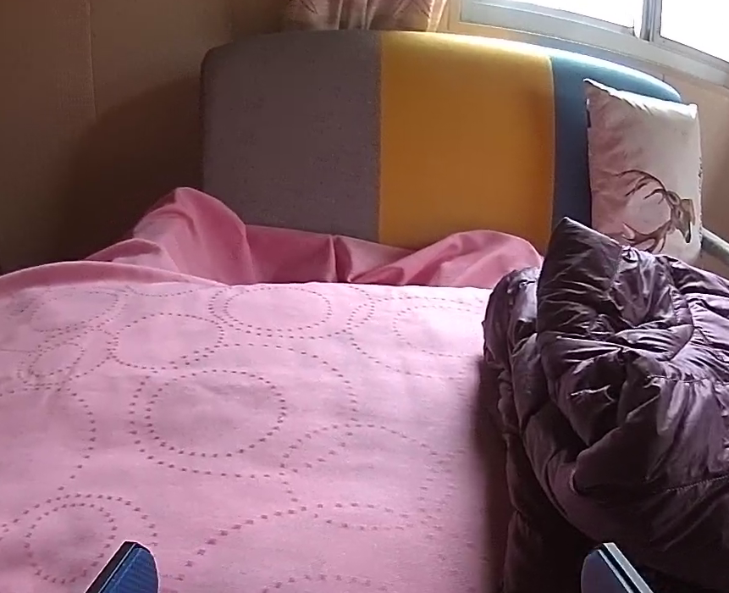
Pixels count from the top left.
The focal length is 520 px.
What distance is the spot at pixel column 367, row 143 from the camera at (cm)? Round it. Roughly 110 cm.
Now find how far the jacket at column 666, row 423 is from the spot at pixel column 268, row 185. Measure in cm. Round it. Roughly 104 cm.
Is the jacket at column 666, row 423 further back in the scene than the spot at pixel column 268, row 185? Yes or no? No.
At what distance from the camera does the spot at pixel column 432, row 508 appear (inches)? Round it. The spot at pixel column 432, row 508 sits about 11 in away.
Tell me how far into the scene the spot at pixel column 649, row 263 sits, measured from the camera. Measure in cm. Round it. Estimated at 30 cm.
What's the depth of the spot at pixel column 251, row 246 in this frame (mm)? Depth: 1080 mm.
